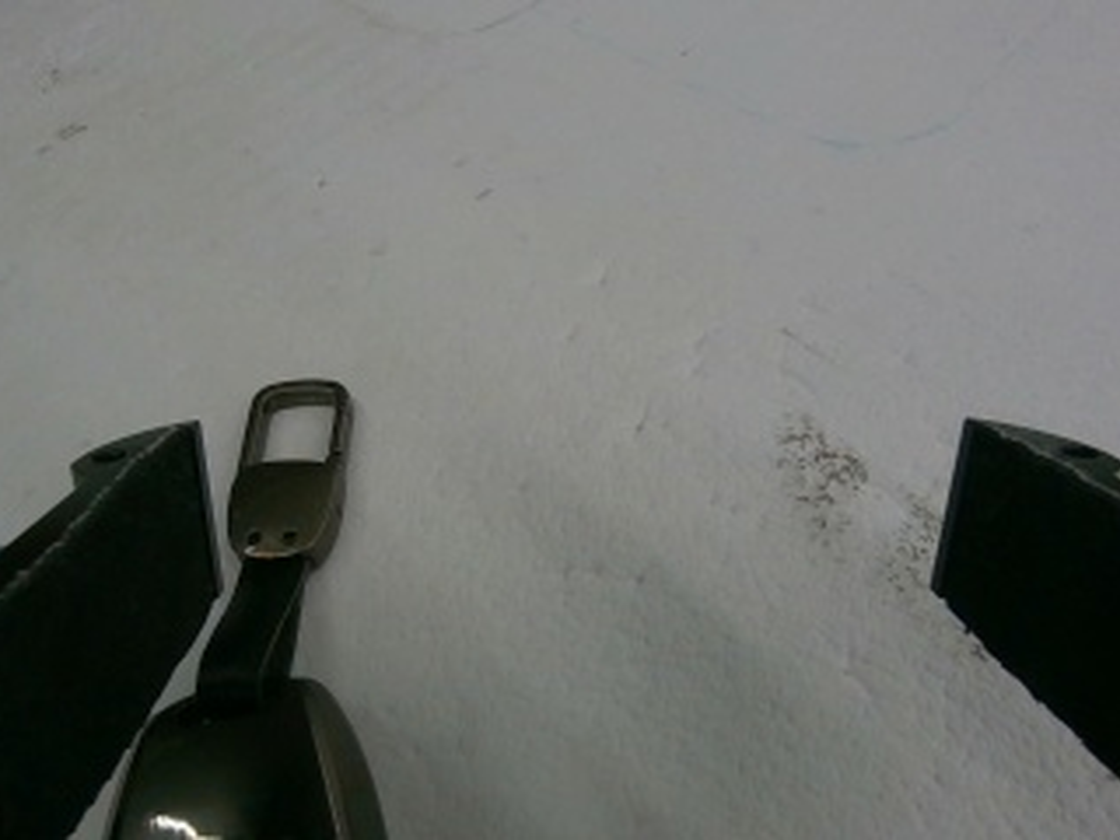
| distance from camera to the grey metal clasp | 14.1cm |
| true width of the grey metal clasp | 2.2cm |
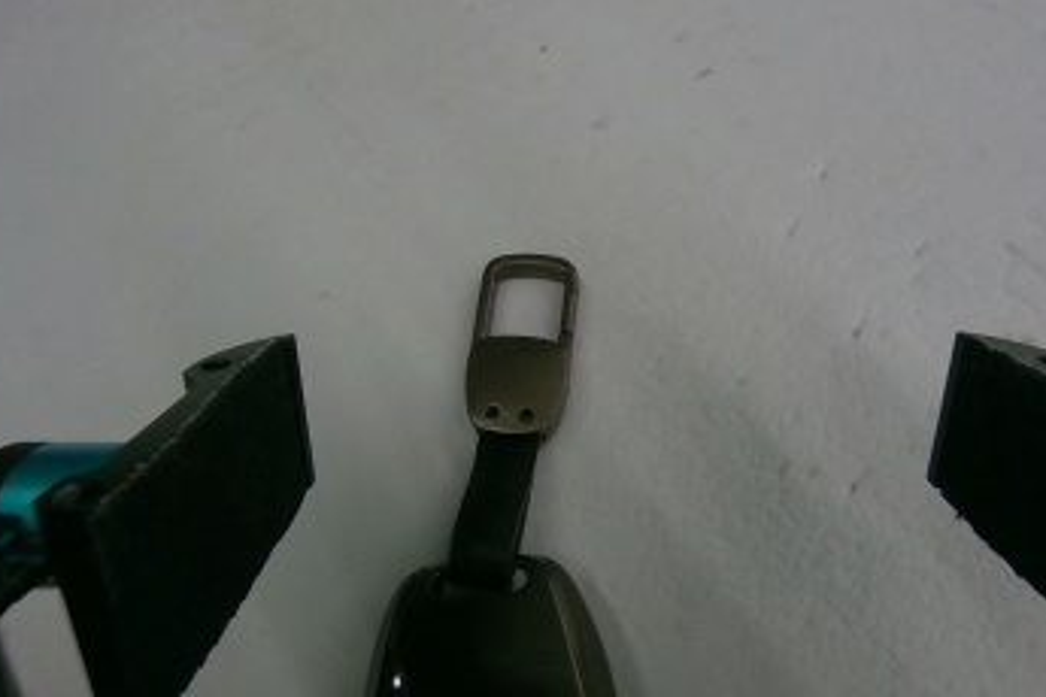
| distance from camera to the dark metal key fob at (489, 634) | 9.9cm |
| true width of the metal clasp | 2.0cm |
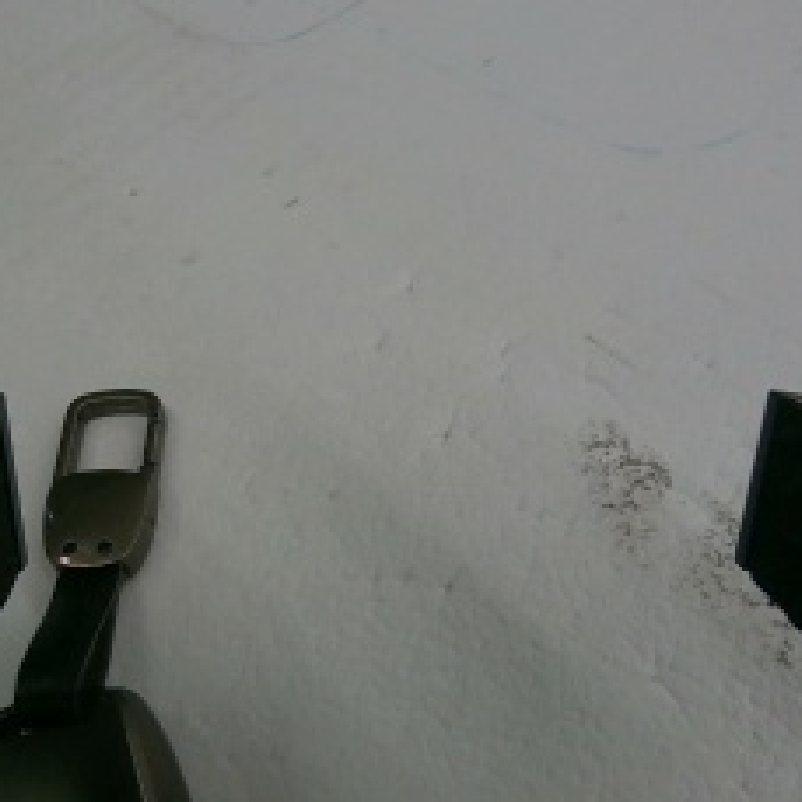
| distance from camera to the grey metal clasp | 14.7cm |
